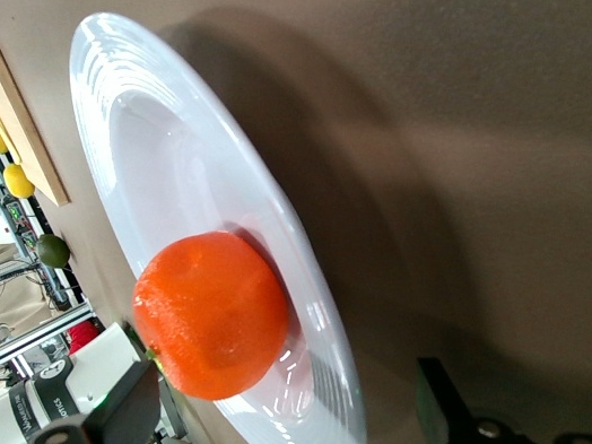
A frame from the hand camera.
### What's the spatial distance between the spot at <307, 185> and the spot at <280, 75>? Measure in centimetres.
3.9 centimetres

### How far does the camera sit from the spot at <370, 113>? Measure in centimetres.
12.0 centimetres

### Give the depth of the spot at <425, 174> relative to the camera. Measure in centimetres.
11.3 centimetres

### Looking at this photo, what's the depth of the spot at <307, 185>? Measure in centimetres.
15.8 centimetres

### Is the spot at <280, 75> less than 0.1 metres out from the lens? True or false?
False

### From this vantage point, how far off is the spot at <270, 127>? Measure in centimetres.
16.1 centimetres

